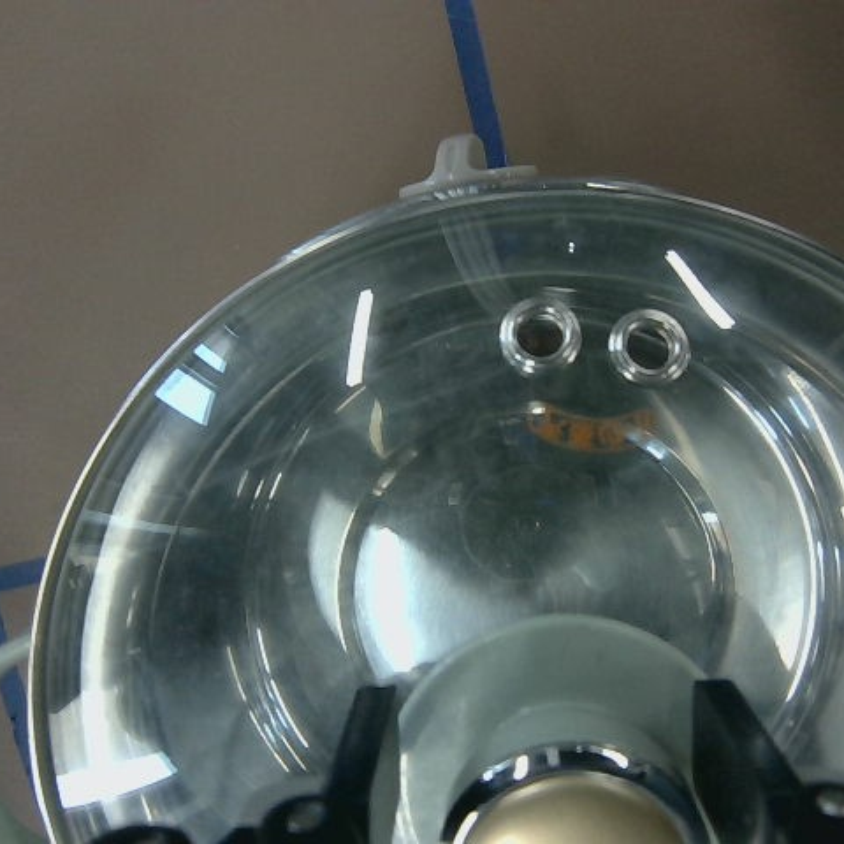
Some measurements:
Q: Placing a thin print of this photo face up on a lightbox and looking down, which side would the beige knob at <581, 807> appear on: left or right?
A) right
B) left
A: A
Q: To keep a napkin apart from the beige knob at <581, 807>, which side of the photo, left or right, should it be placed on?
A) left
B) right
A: A
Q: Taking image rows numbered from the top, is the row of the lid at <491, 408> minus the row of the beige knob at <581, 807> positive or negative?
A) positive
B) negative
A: B
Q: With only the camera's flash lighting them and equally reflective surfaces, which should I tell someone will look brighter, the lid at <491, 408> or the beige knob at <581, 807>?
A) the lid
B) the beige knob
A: B
